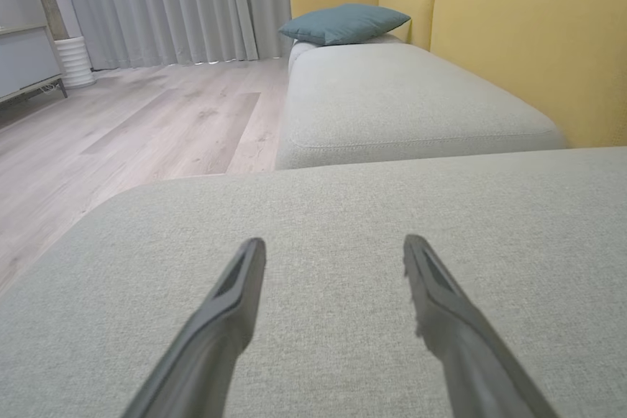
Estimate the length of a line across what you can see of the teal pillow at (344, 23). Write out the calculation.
Physical span ≈ 65.3 cm
Endpoints: (279, 29), (410, 19)
Span in the image = √((410 − 279)² + (29 − 19)²) = 131 px
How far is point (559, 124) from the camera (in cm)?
73.2
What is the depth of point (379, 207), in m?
0.363
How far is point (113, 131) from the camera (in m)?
1.813
